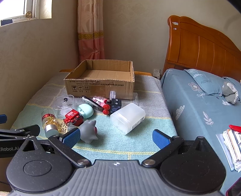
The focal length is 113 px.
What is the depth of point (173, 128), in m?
0.31
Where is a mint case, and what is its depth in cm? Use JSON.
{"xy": [85, 111], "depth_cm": 33.0}
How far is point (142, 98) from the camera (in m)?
0.43
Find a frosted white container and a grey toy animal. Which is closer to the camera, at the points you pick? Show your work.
Frosted white container: at (128, 117), depth ≈ 28.7 cm
Grey toy animal: at (89, 131), depth ≈ 25.3 cm
Compare the depths: 25.3 < 28.7
Answer: grey toy animal
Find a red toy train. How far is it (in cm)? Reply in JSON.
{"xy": [73, 117], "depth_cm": 29.9}
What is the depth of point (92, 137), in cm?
25.0
